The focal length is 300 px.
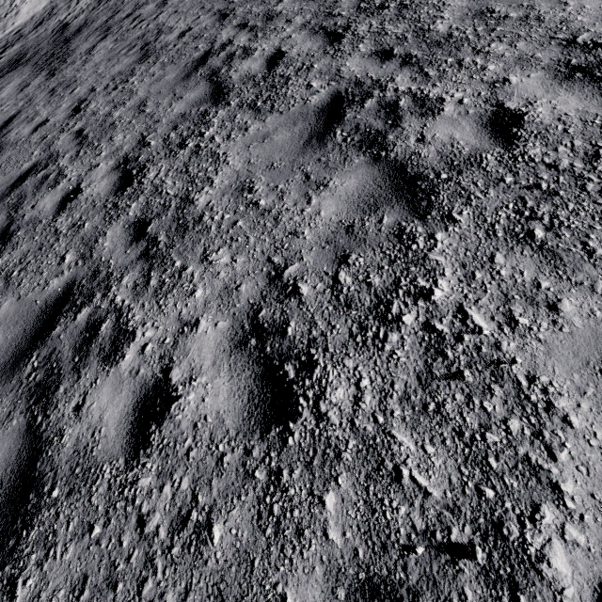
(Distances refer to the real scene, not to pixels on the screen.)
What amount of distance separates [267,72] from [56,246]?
4204 millimetres

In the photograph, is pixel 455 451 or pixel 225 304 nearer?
pixel 455 451

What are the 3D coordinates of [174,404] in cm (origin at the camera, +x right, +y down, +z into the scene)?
(-99, 81, 235)

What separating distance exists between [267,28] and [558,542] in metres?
8.25

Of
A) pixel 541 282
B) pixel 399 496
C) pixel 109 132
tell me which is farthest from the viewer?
pixel 109 132

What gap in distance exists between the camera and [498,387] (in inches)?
71.9

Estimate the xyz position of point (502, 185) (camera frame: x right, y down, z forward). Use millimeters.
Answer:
(1720, -982, 2566)

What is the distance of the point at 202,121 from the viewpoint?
473 centimetres

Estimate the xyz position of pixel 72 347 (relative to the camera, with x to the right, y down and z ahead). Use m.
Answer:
(-2.25, 0.46, 2.97)

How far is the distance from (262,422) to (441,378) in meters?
1.23

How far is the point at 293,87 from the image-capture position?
4.50m

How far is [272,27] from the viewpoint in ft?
19.6

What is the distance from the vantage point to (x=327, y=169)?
3.30 meters

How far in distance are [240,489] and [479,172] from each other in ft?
10.4

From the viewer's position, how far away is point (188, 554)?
181 cm

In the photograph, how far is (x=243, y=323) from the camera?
257 centimetres

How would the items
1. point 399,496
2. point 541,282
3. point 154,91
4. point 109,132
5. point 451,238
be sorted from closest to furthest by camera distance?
point 399,496
point 541,282
point 451,238
point 109,132
point 154,91

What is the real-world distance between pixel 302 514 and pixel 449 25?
5.95 metres

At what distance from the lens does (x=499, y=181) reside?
2604 mm

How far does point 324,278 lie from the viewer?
257 cm

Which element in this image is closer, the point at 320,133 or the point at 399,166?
the point at 399,166

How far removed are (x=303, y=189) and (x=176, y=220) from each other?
1.57 metres

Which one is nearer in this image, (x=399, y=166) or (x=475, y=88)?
(x=399, y=166)
